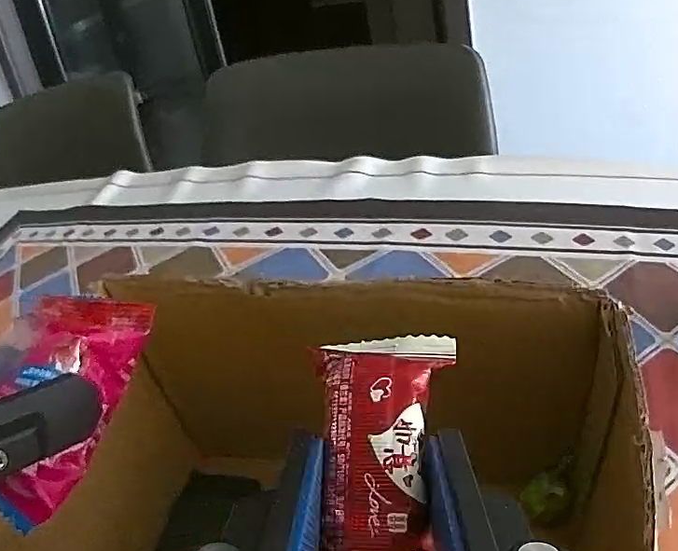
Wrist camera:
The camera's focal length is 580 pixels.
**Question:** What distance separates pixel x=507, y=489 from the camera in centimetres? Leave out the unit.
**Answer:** 27.5

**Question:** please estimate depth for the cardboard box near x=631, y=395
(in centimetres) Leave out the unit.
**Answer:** 16.0

